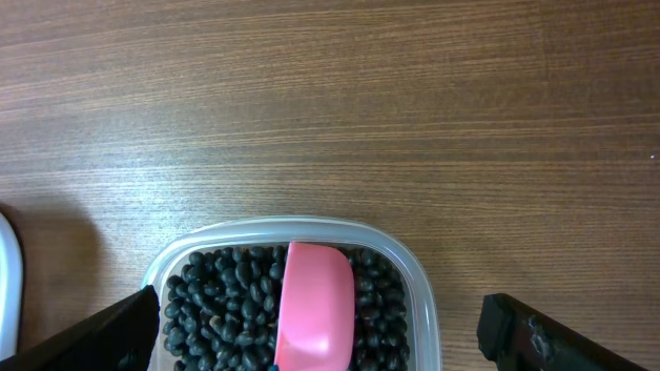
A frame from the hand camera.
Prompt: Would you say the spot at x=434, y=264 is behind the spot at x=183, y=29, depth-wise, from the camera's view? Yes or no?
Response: No

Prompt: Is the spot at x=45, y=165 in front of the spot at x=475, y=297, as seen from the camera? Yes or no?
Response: No

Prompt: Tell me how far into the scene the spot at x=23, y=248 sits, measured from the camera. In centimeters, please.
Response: Looks like 30.0 cm.

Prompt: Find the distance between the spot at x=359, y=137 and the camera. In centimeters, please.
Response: Its depth is about 25.1 cm.

